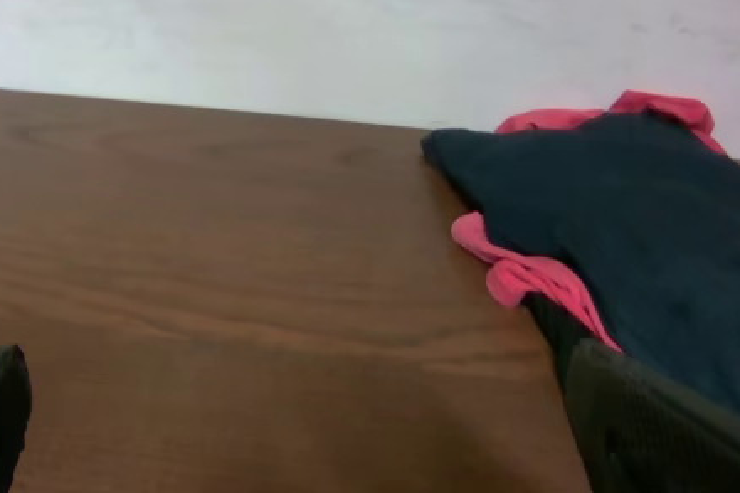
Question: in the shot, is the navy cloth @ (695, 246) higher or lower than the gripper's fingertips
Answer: higher

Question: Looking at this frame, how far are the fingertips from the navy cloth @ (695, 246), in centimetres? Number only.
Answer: 37.0

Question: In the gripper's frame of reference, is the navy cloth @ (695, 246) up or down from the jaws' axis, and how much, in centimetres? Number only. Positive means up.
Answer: -11.1

